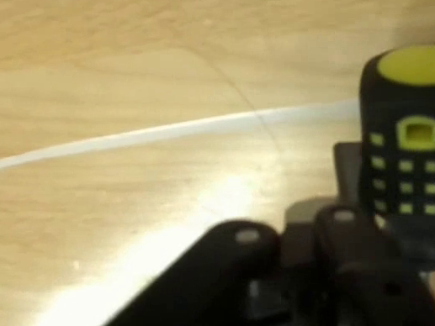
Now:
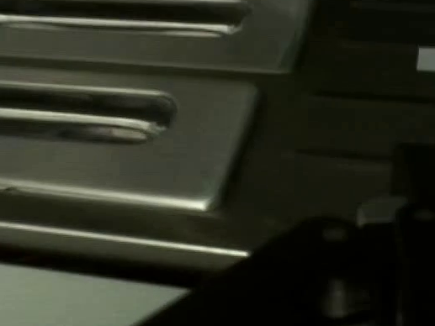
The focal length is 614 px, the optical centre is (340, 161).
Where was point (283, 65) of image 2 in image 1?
out of view
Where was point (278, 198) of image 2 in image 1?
out of view
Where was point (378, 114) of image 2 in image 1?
out of view
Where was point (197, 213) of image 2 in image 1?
out of view
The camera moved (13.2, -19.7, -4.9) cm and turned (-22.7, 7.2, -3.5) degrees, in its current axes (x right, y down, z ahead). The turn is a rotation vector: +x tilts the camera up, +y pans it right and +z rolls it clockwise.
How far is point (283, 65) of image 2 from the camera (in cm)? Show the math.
Match in image 1: out of view, so can't triangulate
Estimated depth ≈ 26.4 cm
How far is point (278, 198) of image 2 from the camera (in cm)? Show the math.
Match in image 1: out of view, so can't triangulate
Estimated depth ≈ 21.6 cm
